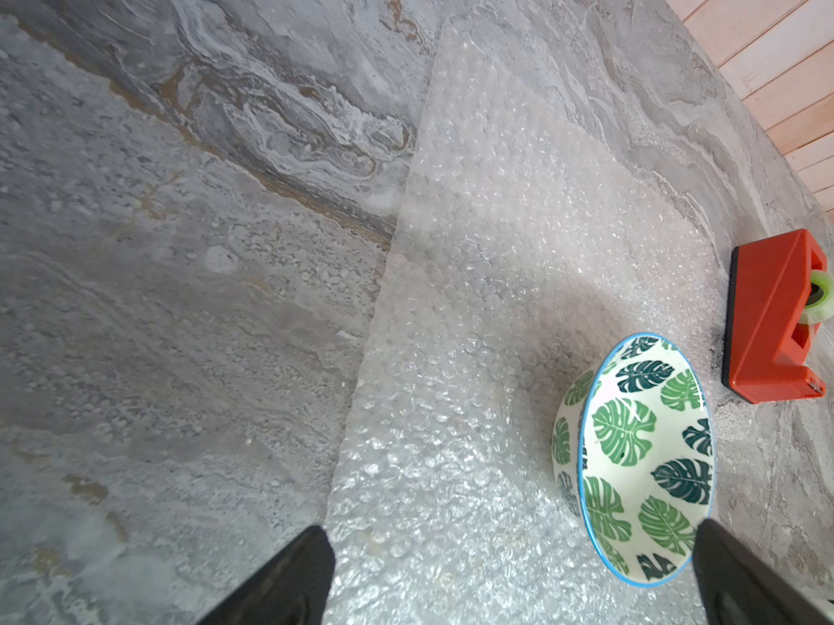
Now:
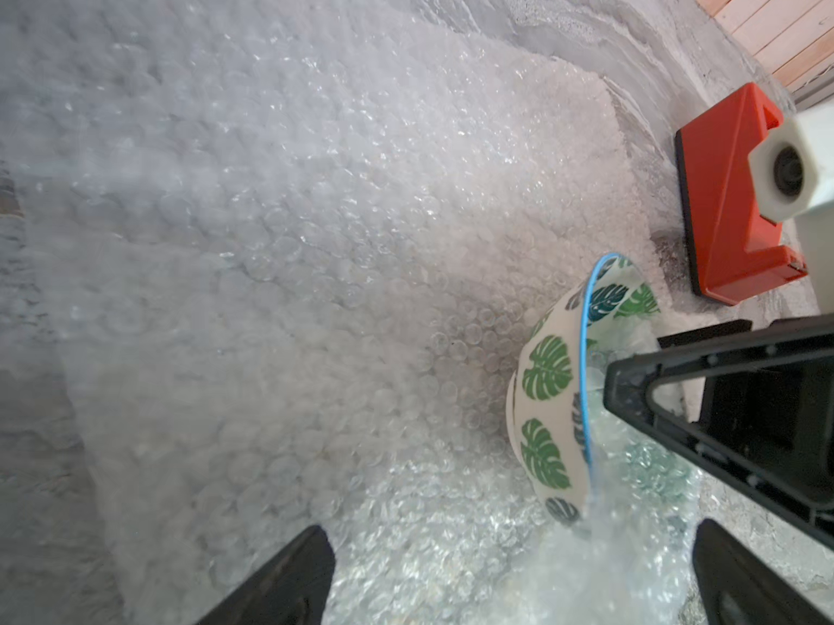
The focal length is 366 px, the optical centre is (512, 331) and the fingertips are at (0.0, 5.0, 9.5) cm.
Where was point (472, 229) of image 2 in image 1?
[573, 292]
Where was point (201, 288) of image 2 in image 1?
[410, 288]
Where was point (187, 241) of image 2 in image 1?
[410, 256]
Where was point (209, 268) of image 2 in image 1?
[418, 277]
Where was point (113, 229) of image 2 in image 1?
[375, 239]
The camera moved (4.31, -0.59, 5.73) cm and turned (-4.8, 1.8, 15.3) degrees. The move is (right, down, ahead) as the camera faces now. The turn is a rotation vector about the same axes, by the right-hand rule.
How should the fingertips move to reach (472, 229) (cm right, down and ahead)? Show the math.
In image 1: (573, 292)
Lens distortion: small
With the camera's turn undone = (573, 292) rotated by (4.8, -1.8, -15.3) degrees = (546, 248)
Disparity in x = 546 - 472 = 74 px
Pixels from centre = 546 - 512 = 34 px
Depth = (focal length * move right - pixels from centre * move ahead) / disparity = (366 * 4.31 - 34 * 5.73) / 74 = (1577.46 - 194.82) / 74 = 1382.64 / 74 = 18.7 cm
Right of the camera: about -2.0 cm
Down from the camera: about -4.9 cm
Offset = (right, down, depth) - fingertips = (-2.0, -4.9, 18.7) - (0.0, 5.0, 9.5) = (-2.0, -9.9, 9.2) cm
Is that point where the fingertips would close? no
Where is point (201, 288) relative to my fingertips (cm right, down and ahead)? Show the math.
In image 1: (410, 288)
Lens distortion: small
With the camera's turn undone = (410, 288) rotated by (4.8, -1.8, -15.3) degrees = (384, 287)
Disparity in x = 384 - 201 = 183 px
Pixels from centre = 384 - 512 = -128 px
Depth = (focal length * move right - pixels from centre * move ahead) / disparity = (366 * 4.31 - (-128) * 5.73) / 183 = (1577.46 - (-733.44)) / 183 = 2310.9 / 183 = 12.6 cm
Right of the camera = (x - centre x) * depth / focal length = (201 - 512) * 12.6 / 366 = -10.7 cm
Down from the camera = (y - centre y) * depth / focal length = (288 - 331) * 12.6 / 366 = -1.5 cm
Offset = (right, down, depth) - fingertips = (-10.7, -1.5, 12.6) - (0.0, 5.0, 9.5) = (-10.7, -6.5, 3.1) cm
Is that point where the fingertips would close? no
